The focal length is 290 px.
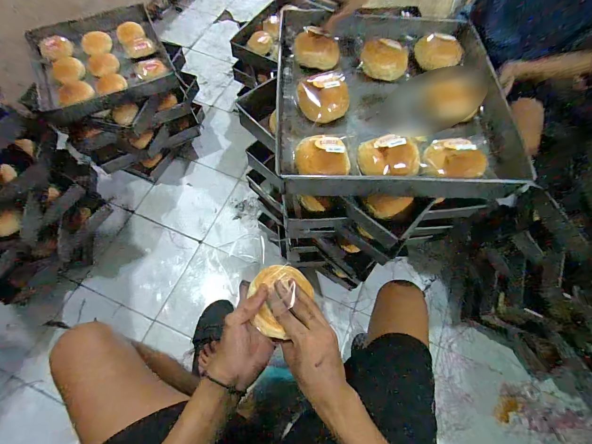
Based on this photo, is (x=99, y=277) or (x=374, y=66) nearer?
(x=374, y=66)

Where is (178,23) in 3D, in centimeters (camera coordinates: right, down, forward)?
(-70.8, -119.8, 175.1)

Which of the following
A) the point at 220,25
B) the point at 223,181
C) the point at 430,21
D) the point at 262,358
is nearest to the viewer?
the point at 262,358

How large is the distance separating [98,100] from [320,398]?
1.17 meters

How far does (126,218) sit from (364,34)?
1.08 metres

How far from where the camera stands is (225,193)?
1241mm

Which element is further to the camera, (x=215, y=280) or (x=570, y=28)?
(x=215, y=280)

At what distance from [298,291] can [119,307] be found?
942 millimetres

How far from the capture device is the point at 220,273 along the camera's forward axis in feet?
3.65

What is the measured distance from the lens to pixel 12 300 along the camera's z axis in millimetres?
952

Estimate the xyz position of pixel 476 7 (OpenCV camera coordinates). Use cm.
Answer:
(38.5, -45.8, 61.7)

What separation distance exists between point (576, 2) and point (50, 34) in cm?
156.3

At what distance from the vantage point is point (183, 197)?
1.23 metres

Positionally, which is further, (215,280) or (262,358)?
(215,280)

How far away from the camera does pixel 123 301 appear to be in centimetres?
106.7

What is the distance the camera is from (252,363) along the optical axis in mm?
368

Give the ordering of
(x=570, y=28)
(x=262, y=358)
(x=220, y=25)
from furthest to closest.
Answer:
(x=220, y=25) > (x=570, y=28) > (x=262, y=358)

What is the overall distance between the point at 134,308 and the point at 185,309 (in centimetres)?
19.1

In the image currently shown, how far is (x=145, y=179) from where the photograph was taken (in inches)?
48.82

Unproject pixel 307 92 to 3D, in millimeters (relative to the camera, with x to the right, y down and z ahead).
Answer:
(21, -244, 544)

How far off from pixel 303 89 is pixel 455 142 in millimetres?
290

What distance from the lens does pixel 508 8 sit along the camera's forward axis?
0.57 meters

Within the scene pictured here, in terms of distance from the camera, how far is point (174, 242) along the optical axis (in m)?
1.14
